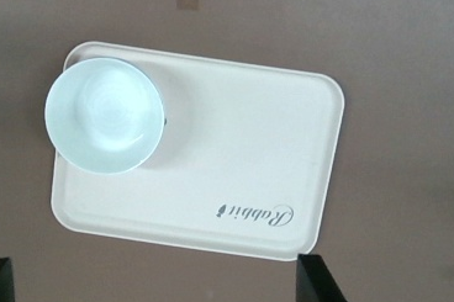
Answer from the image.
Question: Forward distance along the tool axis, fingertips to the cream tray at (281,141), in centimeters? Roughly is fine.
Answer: Approx. 37 centimeters.

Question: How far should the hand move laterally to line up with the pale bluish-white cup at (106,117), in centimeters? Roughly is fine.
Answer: Roughly 8 centimeters to the left.

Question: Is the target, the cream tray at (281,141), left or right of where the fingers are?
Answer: The cream tray at (281,141)? right.

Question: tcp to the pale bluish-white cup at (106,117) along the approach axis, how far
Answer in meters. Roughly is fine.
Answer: It's 0.36 meters.

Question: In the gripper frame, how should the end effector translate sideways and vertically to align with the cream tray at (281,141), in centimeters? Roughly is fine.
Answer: Shift 11 centimeters to the right and 3 centimeters down.

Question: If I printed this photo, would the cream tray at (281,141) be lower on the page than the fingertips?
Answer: No.

